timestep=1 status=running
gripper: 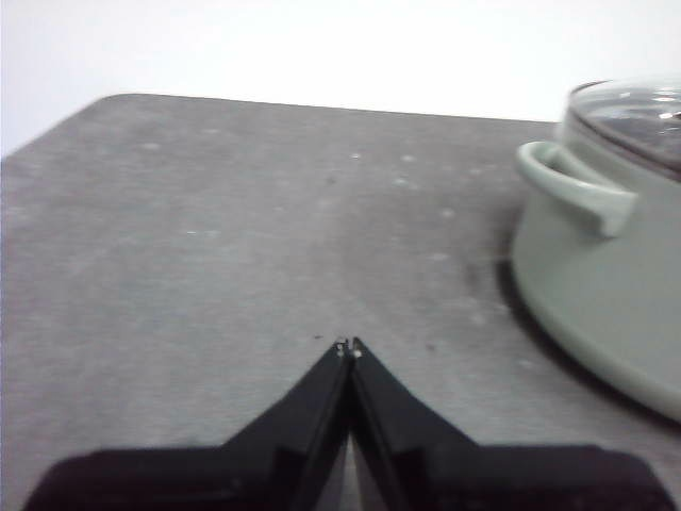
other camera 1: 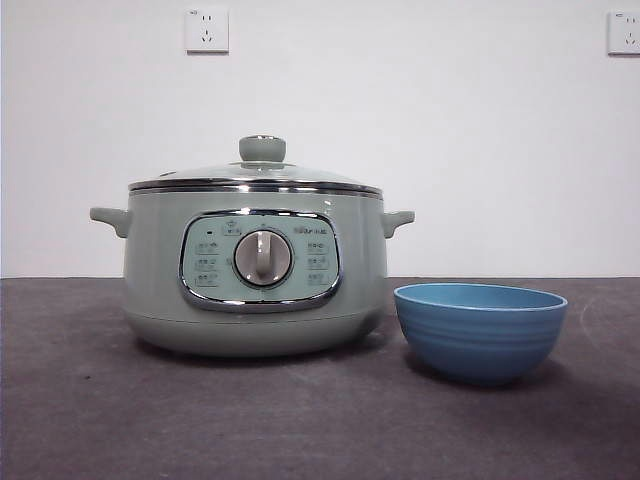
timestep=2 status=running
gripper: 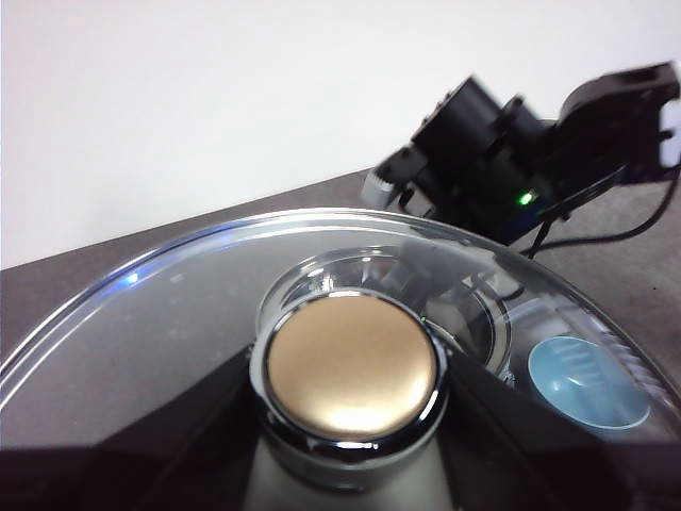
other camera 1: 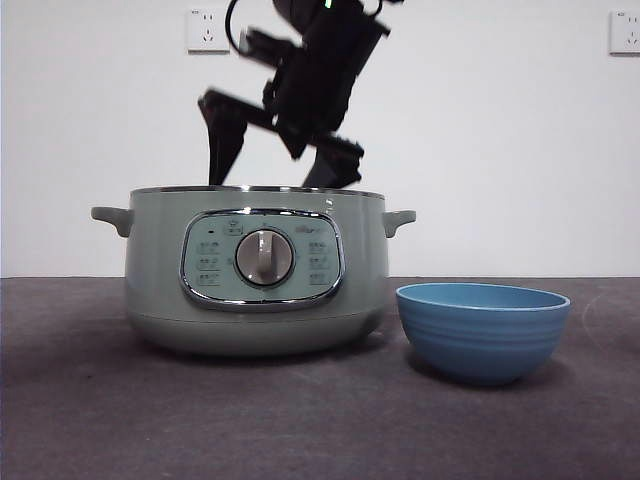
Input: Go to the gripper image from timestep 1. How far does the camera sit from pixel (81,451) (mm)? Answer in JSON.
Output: {"estimate_mm": 235}
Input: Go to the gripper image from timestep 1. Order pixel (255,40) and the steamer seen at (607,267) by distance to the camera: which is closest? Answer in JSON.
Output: {"estimate": "steamer seen at (607,267)"}
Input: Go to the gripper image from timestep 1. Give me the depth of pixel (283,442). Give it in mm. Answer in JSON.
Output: {"estimate_mm": 80}
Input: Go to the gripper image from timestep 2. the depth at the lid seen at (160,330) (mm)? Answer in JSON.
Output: {"estimate_mm": 189}
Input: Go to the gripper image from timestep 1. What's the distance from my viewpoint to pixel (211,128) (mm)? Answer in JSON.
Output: {"estimate_mm": 631}
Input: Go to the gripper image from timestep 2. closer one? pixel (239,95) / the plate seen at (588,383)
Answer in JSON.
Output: {"estimate": "plate seen at (588,383)"}
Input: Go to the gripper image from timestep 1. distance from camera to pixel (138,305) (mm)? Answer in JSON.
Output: {"estimate_mm": 325}
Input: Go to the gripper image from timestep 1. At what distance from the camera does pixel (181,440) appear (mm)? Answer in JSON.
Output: {"estimate_mm": 244}
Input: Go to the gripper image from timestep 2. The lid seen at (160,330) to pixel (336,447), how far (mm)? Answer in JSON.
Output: {"estimate_mm": 125}
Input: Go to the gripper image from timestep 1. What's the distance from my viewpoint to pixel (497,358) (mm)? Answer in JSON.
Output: {"estimate_mm": 306}
